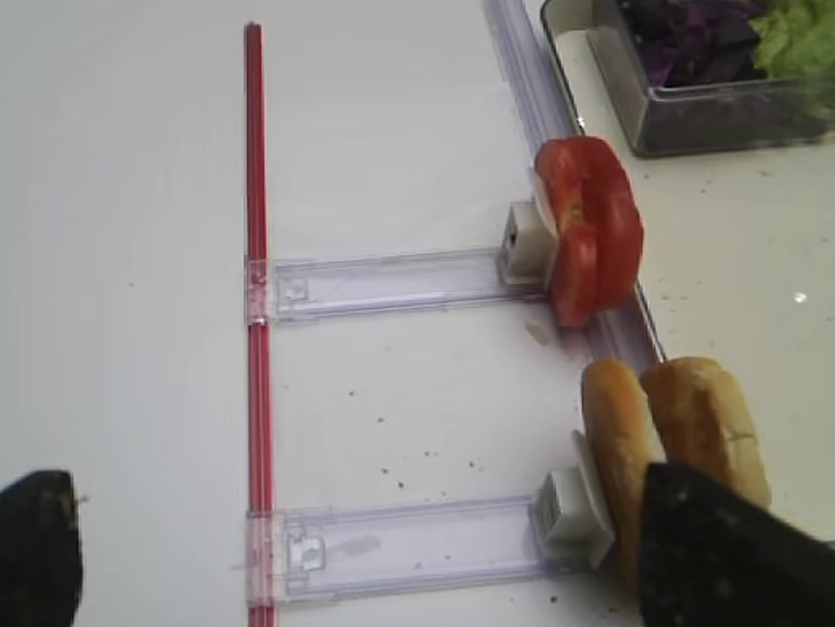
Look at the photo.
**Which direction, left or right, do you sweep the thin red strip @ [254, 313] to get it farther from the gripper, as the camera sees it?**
left

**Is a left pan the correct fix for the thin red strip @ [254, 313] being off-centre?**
yes

